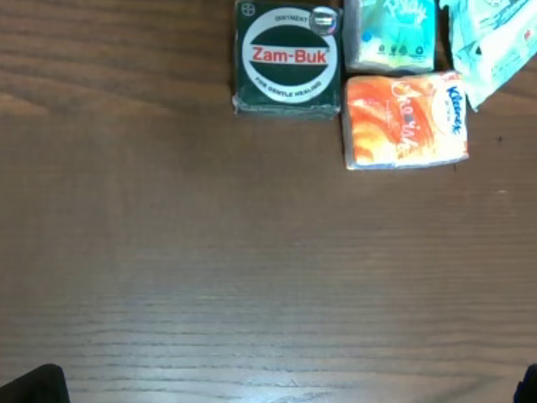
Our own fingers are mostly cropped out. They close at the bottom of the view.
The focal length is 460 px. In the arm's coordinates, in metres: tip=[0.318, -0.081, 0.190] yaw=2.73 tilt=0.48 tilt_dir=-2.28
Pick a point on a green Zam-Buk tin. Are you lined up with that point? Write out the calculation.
Green Zam-Buk tin: pixel (288, 40)
Spot straight below the gripper: (239, 281)
Gap right in the picture: about 0.025 m
Gap up in the picture: about 0.144 m
Picture right, in the arm's axes = (cos(yaw), sin(yaw)) = (cos(2.73), sin(2.73)) = (-0.916, 0.400)
Picture up, in the arm's axes = (-sin(yaw), cos(yaw)) = (-0.400, -0.916)
Move = gap right * picture right + gap up * picture up = 0.025 * (-0.916, 0.400) + 0.144 * (-0.400, -0.916) = (-0.081, -0.122) m
New position = tip + move = (0.318, -0.081) + (-0.081, -0.122) = (0.237, -0.203) m
Length of the move = sqrt((-0.081)^2 + (-0.122)^2) = 0.146 m
Lined up (within 0.02 m)? 0.146 >= 0.02, so no
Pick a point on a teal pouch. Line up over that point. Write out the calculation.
Teal pouch: pixel (389, 2)
Spot straight below the gripper: (239, 281)
Gap right in the picture: about 0.082 m
Gap up in the picture: about 0.167 m
Picture right, in the arm's axes = (cos(yaw), sin(yaw)) = (cos(2.73), sin(2.73)) = (-0.916, 0.400)
Picture up, in the arm's axes = (-sin(yaw), cos(yaw)) = (-0.400, -0.916)
Move = gap right * picture right + gap up * picture up = 0.082 * (-0.916, 0.400) + 0.167 * (-0.400, -0.916) = (-0.142, -0.120) m
New position = tip + move = (0.318, -0.081) + (-0.142, -0.120) = (0.176, -0.201) m
Length of the move = sqrt((-0.142)^2 + (-0.120)^2) = 0.186 m
Already lined up (within 0.02 m)? 0.186 >= 0.02, so no
